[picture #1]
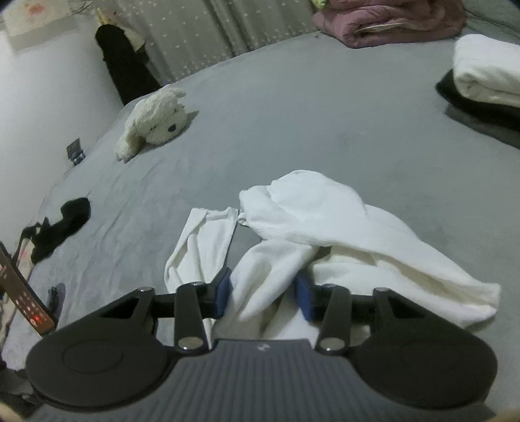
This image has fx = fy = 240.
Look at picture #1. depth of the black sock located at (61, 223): 16 inches
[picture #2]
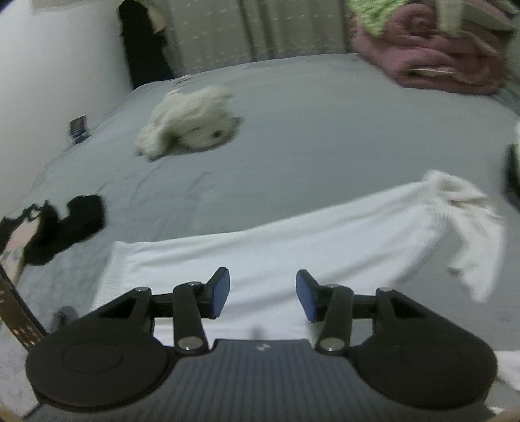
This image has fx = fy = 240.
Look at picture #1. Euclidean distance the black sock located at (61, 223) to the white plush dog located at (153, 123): 13 inches
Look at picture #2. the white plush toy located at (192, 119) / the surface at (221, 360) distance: 17 inches
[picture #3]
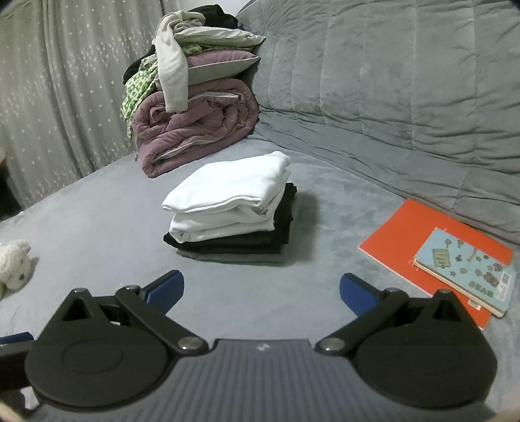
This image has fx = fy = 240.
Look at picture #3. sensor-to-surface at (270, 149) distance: 29 inches
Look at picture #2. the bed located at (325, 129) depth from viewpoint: 17 inches
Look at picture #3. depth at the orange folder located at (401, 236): 13 inches
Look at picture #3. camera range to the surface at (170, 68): 26 inches
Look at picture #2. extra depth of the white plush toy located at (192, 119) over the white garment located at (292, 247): 6 inches
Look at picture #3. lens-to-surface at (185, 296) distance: 13 inches
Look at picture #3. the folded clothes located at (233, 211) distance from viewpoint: 13 inches
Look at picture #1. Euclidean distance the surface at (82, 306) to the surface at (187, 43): 92 inches
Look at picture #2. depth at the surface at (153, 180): 16 inches
